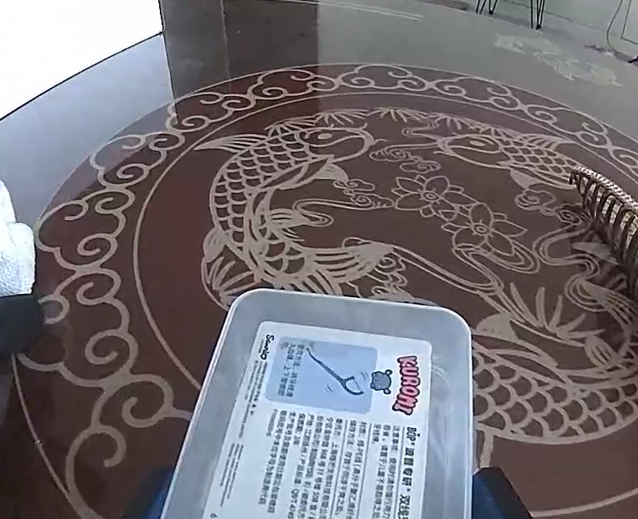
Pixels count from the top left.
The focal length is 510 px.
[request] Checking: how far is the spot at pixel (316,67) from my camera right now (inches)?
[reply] 12.8 inches
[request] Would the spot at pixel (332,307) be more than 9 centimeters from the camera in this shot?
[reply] yep
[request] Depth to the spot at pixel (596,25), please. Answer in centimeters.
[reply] 214.0 centimeters
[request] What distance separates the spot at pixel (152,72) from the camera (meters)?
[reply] 0.339 meters
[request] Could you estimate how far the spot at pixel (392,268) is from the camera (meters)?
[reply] 0.179 meters
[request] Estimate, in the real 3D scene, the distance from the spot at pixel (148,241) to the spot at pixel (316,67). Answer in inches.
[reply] 7.6 inches
